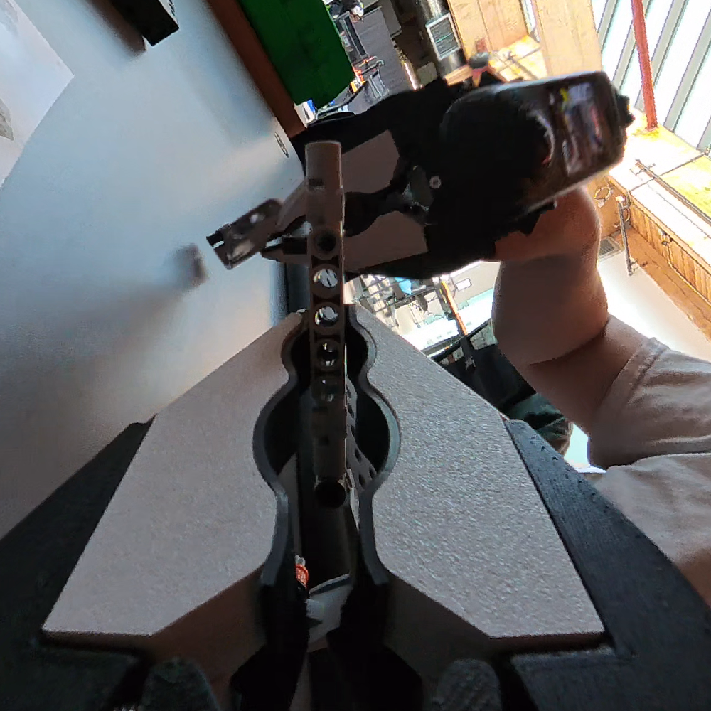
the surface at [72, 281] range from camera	210 millimeters.
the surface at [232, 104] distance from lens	585 millimeters.
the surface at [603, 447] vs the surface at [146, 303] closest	The surface at [146, 303].
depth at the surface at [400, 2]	4464 millimeters.
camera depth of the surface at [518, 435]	93 millimeters.
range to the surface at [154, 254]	284 millimeters.
